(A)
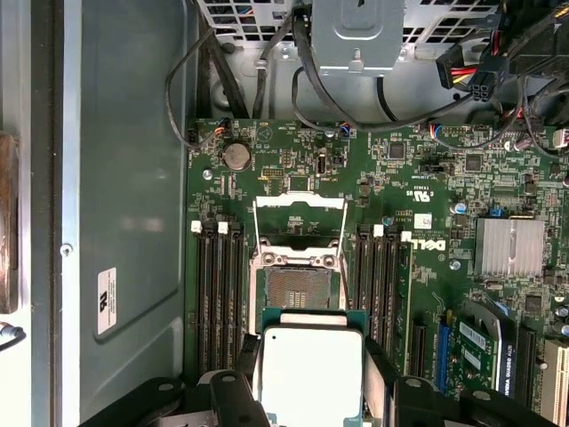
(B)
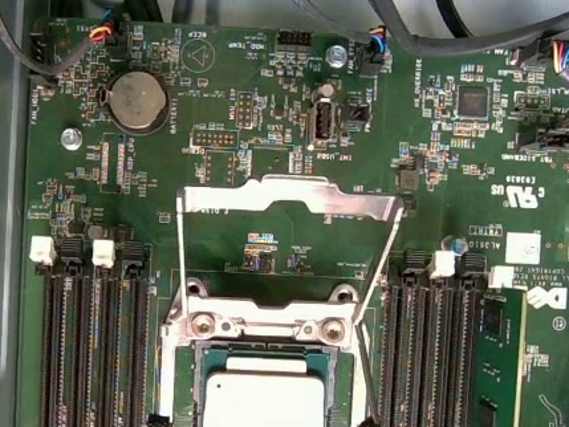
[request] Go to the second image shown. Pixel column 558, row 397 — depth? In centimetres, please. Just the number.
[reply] 20.4
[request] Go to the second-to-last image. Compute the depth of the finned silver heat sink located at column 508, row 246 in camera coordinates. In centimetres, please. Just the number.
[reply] 25.8
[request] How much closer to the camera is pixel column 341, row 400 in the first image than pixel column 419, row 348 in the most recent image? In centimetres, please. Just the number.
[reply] 5.1
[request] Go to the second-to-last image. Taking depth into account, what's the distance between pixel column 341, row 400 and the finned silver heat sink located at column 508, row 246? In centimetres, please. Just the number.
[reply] 19.1
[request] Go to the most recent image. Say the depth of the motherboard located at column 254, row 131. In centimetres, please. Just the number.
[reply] 19.7
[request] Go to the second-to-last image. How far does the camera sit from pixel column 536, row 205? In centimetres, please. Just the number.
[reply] 26.6
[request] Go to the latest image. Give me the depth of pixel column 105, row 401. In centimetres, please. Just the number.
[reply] 18.2
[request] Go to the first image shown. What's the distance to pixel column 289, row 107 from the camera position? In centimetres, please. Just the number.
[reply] 28.8
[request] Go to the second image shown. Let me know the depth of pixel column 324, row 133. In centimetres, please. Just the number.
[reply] 18.6
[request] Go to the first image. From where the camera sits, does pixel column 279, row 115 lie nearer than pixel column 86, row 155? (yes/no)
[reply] No
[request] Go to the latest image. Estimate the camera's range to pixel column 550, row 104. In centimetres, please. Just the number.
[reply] 21.0
